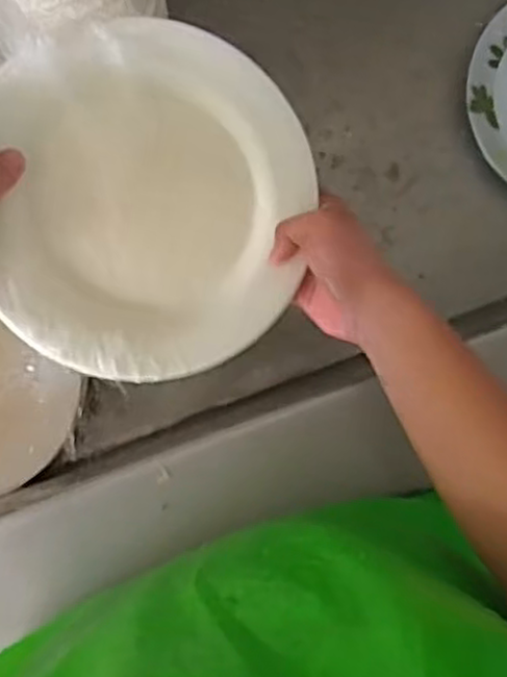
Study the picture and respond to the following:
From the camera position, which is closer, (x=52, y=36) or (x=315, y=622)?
(x=315, y=622)

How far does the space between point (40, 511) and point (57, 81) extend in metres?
0.323

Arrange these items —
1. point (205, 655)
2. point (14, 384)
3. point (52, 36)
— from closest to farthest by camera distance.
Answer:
point (205, 655) → point (52, 36) → point (14, 384)

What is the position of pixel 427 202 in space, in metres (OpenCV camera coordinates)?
(0.181, -0.142, 0.795)

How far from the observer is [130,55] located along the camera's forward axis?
0.517m

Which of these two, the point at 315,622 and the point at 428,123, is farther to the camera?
the point at 428,123

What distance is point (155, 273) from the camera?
1.801 feet

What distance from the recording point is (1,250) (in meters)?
0.528

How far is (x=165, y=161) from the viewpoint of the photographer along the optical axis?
53.8 centimetres

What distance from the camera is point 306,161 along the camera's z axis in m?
0.548

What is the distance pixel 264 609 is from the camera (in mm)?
347

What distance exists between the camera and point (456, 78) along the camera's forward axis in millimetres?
788

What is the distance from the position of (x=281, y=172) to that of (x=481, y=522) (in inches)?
10.76

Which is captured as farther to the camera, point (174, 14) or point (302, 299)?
point (174, 14)

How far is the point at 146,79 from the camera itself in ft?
1.717

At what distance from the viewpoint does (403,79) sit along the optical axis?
799mm

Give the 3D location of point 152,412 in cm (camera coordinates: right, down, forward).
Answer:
(-10.1, 7.4, 78.3)

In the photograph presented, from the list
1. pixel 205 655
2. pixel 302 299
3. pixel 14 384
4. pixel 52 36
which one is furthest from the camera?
pixel 14 384

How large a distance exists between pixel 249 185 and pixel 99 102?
4.51 inches

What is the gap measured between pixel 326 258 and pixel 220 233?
8.5 cm

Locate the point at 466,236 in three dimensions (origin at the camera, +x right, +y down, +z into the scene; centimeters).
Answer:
(22.1, -10.5, 78.9)

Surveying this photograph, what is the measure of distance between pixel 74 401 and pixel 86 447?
47mm

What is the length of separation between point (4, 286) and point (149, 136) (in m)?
0.141
